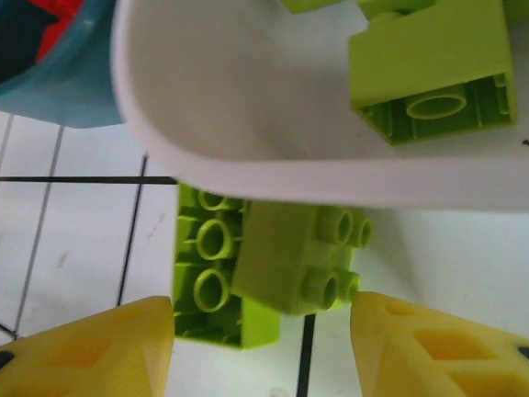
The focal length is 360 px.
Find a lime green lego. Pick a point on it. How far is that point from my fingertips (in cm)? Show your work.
Where the fingertips would meet: at (260, 314), depth ~ 9.3 cm
Lime green lego: at (296, 249), depth ~ 8.7 cm
Ahead = object depth - fingertip depth = 8.7 - 9.3 = -0.6 cm
Right of the fingertips ~ 0.8 cm
Down from the fingertips ~ -1.8 cm
Total distance = sqrt(ahead**2 + right**2 + down**2) = sqrt((-0.6)**2 + 0.8**2 + (-1.8)**2) = 2.1 cm
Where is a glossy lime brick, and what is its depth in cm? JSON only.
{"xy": [433, 70], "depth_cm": 7.5}
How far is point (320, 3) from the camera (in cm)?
12.8
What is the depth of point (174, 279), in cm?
12.0
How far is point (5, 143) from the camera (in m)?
0.305
